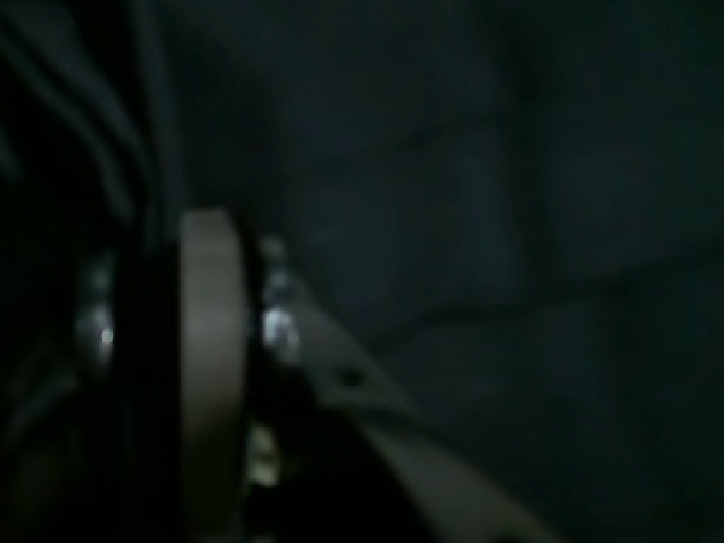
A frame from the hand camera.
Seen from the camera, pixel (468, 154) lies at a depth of 16.5 cm.
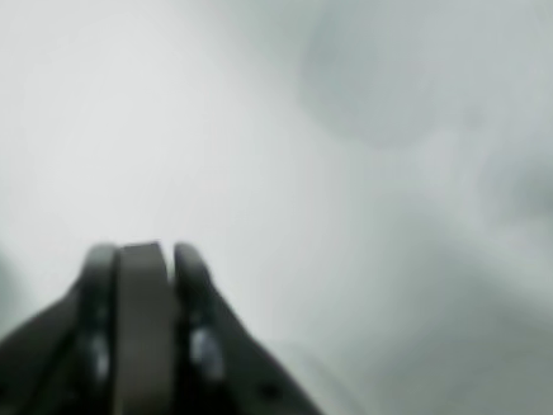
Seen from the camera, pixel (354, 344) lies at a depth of 16.1 cm.
